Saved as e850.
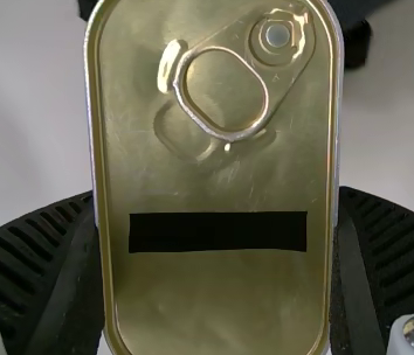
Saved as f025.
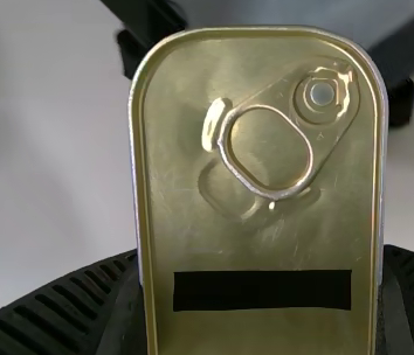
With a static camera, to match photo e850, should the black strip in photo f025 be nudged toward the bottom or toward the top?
Toward the top
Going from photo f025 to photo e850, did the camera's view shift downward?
Yes
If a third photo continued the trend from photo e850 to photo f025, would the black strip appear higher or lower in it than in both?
Lower
